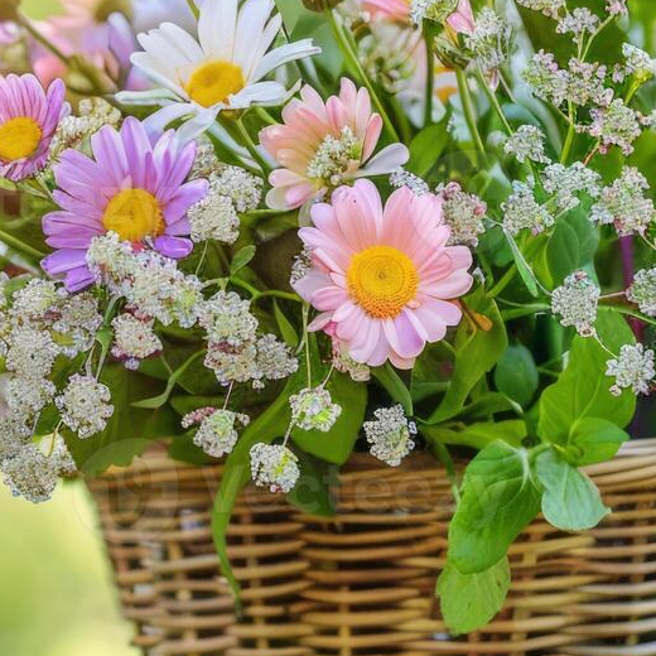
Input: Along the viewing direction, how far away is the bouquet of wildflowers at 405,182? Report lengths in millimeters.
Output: roughly 562 mm
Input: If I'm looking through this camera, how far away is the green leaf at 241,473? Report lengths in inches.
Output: roughly 22.9 in
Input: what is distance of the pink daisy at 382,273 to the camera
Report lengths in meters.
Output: roughly 0.553 m
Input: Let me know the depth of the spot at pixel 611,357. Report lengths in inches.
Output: roughly 22.2 in
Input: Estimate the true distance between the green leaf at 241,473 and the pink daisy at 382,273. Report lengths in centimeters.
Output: roughly 7.4 cm
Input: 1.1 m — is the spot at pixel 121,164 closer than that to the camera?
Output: yes
